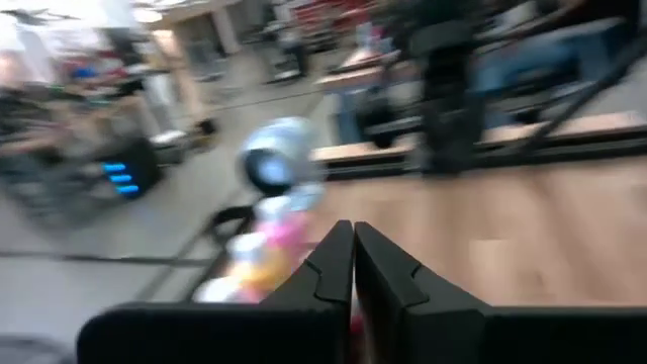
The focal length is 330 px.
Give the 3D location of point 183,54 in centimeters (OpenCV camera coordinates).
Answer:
(-206.5, -190.3, 472.8)

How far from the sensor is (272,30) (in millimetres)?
5264

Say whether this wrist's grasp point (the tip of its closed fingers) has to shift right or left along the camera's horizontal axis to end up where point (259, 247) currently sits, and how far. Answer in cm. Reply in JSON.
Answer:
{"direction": "left", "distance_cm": 7.4}

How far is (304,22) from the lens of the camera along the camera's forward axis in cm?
516.4

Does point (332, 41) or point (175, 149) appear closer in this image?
point (175, 149)

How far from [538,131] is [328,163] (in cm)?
43.1

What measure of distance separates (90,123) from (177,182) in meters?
1.029

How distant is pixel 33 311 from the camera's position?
6.876 feet

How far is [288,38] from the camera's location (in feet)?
17.369

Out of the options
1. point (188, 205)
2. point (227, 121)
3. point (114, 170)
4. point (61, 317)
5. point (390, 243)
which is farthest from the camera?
point (227, 121)

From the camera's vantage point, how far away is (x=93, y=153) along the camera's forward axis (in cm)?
318.1

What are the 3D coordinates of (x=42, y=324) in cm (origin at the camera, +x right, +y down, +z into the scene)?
(-172.1, 84.7, 197.3)

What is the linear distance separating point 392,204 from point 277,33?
5359 millimetres

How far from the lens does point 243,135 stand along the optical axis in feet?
14.085

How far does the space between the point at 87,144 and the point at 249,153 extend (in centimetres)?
350.7

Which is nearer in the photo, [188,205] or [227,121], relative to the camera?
[188,205]

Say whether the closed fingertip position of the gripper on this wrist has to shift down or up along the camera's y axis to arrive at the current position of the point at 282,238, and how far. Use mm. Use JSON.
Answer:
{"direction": "down", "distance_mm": 39}

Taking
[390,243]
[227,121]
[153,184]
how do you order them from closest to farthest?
[390,243] → [153,184] → [227,121]

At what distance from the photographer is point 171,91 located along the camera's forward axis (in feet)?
14.814

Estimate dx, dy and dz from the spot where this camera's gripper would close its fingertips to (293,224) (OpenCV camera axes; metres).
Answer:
(-0.046, 0.026, 0.264)

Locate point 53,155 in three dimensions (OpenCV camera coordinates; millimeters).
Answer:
(-2497, -272, 2965)

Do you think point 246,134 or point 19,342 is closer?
point 19,342

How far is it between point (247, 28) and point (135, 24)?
1.686 metres

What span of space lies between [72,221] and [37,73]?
174.3cm

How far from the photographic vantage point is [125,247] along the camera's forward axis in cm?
254.2

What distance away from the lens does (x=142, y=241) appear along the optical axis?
2.559 meters

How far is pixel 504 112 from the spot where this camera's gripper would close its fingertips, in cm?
31.0
